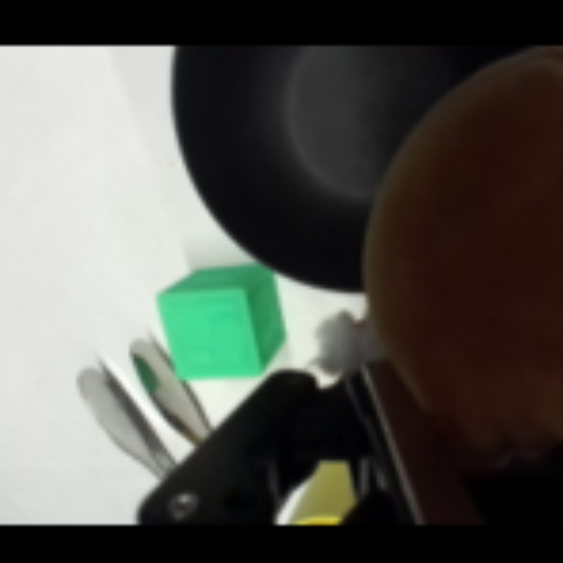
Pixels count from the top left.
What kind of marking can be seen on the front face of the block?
Faint raised or embossed shapes
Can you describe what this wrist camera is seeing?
A white surface holds a dark round bowl or pan, a green block and a pair of shiny metallic pieces. A large brown rounded object fills much of the right side, close to the camera. Black gripper parts reach in from the bottom, with something yellow showing near the lower edge.
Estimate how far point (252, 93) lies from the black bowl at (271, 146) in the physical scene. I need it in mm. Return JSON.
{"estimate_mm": 30}
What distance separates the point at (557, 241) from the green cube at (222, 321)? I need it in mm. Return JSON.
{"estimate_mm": 206}
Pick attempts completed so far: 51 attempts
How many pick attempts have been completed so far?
51 attempts
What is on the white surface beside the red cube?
The cube is green, not red, and a dark round bowl or pan and shiny metallic pieces are near it.
